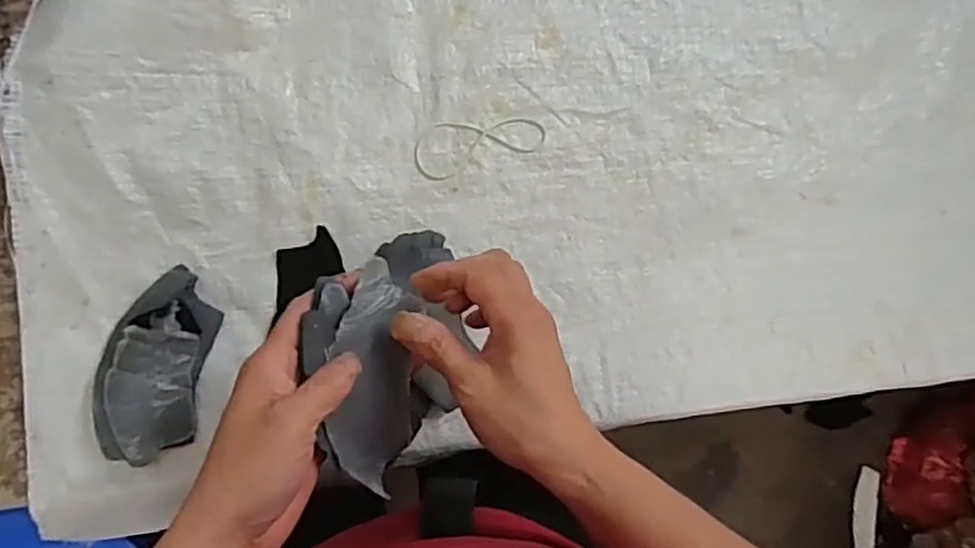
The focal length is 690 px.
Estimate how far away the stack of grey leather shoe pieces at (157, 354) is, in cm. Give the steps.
Endpoints: (180, 265), (132, 467)
Real span ≈ 13.5 cm
Apparent span = √((180 − 132)² + (467 − 265)²) = 208 px
Distance from the camera = focal length × real span / apparent span = 690 × 13.5 / 208 = 44.8 cm
